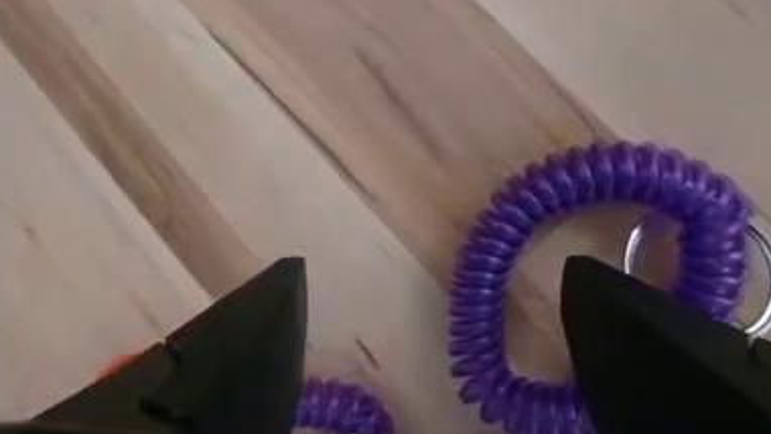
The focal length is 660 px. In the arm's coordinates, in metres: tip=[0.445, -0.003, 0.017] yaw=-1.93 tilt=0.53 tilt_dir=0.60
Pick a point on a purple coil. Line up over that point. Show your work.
Purple coil: at (607, 171)
Going straight down, the gripper lands at: (467, 267)
Error right in the picture: about 0.025 m
Error up in the picture: about 0.019 m
Picture right, in the arm's axes = (cos(yaw), sin(yaw)) = (cos(-1.93), sin(-1.93)) = (-0.352, -0.936)
Picture up, in the arm's axes = (-sin(yaw), cos(yaw)) = (0.936, -0.352)
Move = error right * picture right + error up * picture up = 0.025 * (-0.352, -0.936) + 0.019 * (0.936, -0.352) = (0.009, -0.030) m
Target = tip + move = (0.445, -0.003) + (0.009, -0.030) = (0.454, -0.033) m
Distance to move = sqrt(0.009^2 + (-0.030)^2) = 0.031 m
Lined up already (within 0.02 m)? 0.031 >= 0.02, so no
